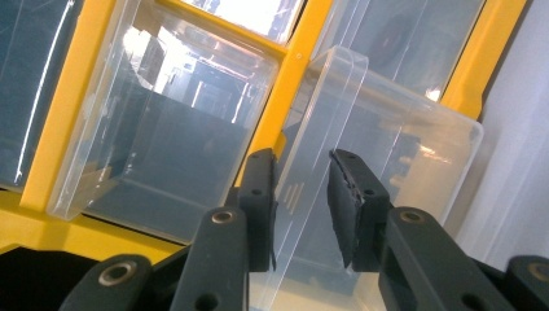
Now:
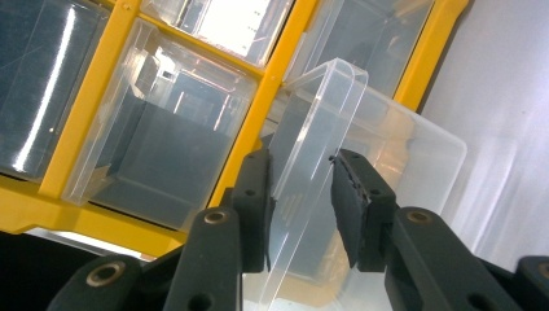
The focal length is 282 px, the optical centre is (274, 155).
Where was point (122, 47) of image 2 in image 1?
[107, 23]
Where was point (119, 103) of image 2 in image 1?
[107, 93]
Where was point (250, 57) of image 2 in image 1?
[272, 32]
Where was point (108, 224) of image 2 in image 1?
[102, 241]
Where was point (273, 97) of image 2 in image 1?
[300, 79]
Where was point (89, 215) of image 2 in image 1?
[80, 231]
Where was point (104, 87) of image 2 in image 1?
[89, 74]
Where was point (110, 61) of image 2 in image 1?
[95, 41]
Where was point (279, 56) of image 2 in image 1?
[305, 28]
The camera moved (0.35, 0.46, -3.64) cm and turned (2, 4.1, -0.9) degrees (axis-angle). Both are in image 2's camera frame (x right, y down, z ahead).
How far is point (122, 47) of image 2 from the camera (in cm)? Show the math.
In image 1: (107, 23)
Lens distortion: small
Corrected for the turn = (107, 23) rotated by (-2, -4.1, 0.9) degrees = (84, 26)
Shift in x = 84 - 122 = -38 px
Pixels from centre = 84 - 274 = -190 px
Depth = (focal length · move right - pixels from centre · move ahead) / shift = (282 · 0.35 - (-190) · (-3.64)) / (-38) = (98.7 - 691.6) / (-38) = -592.9 / (-38) = 15.6 cm
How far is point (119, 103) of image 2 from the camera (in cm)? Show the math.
In image 1: (107, 93)
Lens distortion: small
Corrected for the turn = (107, 93) rotated by (-2, -4.1, 0.9) degrees = (81, 98)
Shift in x = 81 - 119 = -38 px
Pixels from centre = 81 - 274 = -193 px
Depth = (focal length · move right - pixels from centre · move ahead) / shift = (282 · 0.35 - (-193) · (-3.64)) / (-38) = (98.7 - 702.52) / (-38) = -603.82 / (-38) = 15.9 cm
